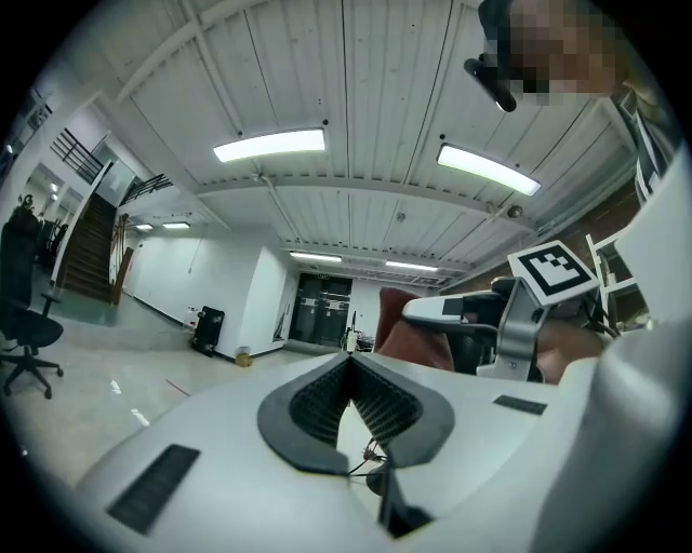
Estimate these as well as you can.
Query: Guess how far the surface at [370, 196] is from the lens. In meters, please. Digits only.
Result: 2.27
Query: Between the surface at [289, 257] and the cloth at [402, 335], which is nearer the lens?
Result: cloth at [402, 335]
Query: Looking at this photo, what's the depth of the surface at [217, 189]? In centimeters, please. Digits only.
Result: 204
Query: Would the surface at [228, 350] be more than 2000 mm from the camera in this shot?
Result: Yep.
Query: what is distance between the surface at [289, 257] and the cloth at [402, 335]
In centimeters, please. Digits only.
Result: 466
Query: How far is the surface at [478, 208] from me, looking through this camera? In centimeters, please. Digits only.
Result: 182
